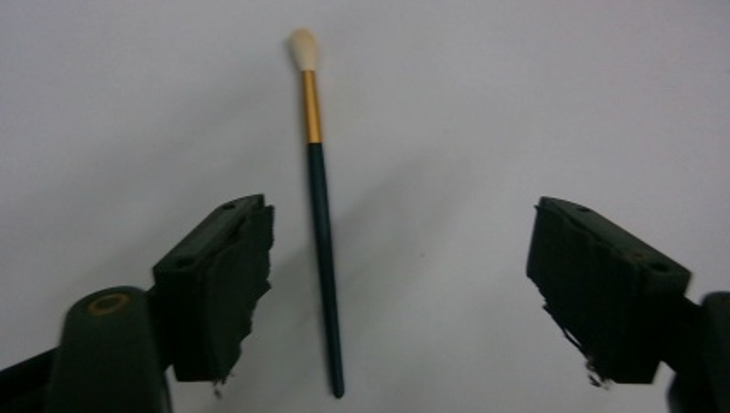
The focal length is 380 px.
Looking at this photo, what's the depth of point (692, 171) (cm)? 20.4
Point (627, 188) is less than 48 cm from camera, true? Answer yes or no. Yes
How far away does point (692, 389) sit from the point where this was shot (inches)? 2.4
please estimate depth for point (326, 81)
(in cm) 18.1
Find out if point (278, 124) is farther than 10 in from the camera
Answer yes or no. No
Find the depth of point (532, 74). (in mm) 199
